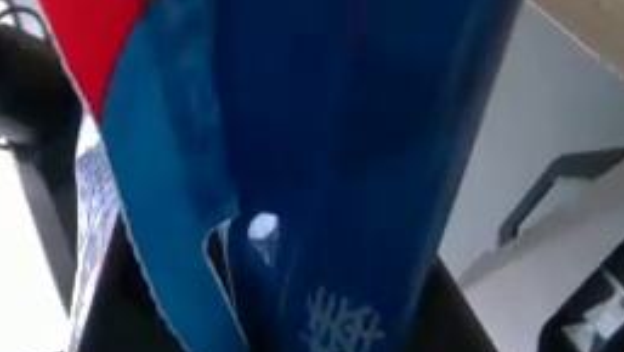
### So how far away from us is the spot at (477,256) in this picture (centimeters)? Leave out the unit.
139.6

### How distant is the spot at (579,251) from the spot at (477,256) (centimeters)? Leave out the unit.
19.5

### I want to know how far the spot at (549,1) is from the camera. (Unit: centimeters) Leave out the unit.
45.2

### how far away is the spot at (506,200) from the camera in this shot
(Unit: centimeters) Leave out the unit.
138.9

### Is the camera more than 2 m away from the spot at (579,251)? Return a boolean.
false

